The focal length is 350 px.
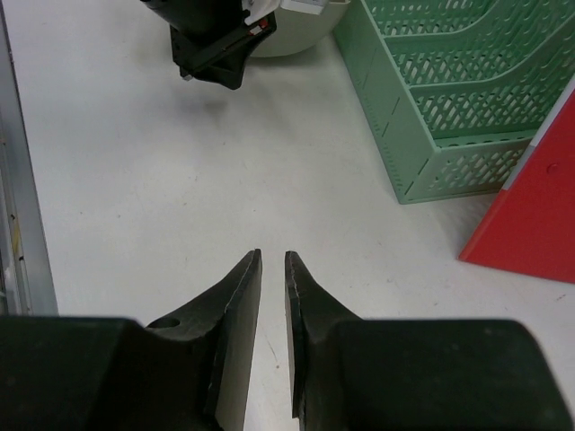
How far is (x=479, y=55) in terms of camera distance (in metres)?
0.459

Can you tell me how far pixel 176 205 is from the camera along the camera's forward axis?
1.193 feet

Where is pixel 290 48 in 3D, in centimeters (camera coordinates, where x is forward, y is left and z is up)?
(47.5, -0.4, 23.5)

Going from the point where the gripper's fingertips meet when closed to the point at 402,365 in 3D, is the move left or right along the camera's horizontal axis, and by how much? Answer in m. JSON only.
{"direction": "right", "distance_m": 0.017}

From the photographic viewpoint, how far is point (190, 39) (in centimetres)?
32.6

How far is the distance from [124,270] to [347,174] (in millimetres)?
251

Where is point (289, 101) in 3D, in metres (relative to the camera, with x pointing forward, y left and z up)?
(0.449, -0.003, 0.153)

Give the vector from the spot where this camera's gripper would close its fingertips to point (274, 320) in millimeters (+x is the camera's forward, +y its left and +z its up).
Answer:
(163, 5, -72)

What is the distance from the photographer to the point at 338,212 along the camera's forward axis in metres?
0.373

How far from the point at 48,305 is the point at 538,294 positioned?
0.459 m

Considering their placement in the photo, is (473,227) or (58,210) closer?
(58,210)

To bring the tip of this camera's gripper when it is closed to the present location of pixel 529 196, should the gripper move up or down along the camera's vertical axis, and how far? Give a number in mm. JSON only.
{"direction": "up", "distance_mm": 37}

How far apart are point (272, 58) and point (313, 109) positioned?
4.33 inches

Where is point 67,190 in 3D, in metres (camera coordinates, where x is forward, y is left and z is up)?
(0.363, 0.229, 0.031)

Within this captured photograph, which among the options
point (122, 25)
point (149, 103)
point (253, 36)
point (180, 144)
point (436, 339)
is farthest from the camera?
point (122, 25)

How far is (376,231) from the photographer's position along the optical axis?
36.5cm

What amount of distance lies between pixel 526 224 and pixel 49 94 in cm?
54.2

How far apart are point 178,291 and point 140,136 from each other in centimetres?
19.6

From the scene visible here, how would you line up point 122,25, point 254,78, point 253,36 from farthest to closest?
point 122,25 → point 254,78 → point 253,36

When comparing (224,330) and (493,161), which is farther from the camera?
(493,161)

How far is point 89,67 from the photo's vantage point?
1.496 feet

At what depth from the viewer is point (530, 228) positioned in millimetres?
311

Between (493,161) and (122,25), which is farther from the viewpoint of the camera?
(122,25)

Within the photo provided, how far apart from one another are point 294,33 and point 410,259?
0.325 meters

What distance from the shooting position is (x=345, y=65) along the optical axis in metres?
0.491

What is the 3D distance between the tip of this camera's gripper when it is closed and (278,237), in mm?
204

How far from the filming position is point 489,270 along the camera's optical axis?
0.351 meters
